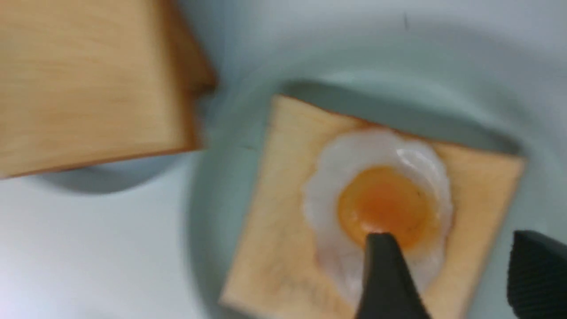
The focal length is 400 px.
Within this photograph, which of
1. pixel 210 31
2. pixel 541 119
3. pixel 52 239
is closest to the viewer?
pixel 541 119

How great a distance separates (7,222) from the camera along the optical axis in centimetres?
27.4

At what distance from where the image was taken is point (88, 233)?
10.17 inches

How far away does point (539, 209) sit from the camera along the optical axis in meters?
0.19

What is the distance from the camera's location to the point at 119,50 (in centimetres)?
20.0

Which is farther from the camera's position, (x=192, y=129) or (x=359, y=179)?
(x=192, y=129)

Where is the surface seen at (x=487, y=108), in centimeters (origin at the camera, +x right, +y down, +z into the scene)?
(9.1, -2.7, 18.9)

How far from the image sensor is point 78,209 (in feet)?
0.85

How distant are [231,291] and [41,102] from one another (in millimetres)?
140

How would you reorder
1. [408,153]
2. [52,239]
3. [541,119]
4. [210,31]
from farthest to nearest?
[52,239]
[210,31]
[541,119]
[408,153]

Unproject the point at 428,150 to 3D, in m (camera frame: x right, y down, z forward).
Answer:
(0.057, -0.007, 0.169)

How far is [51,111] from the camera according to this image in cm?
20.6

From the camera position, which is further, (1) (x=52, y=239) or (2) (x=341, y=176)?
(1) (x=52, y=239)

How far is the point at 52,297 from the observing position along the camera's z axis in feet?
0.88

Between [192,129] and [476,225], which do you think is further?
[192,129]

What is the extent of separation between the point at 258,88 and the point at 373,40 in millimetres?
63

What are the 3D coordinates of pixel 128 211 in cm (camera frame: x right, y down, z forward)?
(-10.2, 2.8, 25.1)

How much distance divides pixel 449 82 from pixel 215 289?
0.537 feet

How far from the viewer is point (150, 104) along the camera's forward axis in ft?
0.64

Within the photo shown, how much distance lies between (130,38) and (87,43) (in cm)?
2.5

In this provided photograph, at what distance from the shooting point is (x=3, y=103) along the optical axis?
211 mm

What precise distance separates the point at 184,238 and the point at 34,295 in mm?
133

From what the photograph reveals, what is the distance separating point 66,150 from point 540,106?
23.1cm
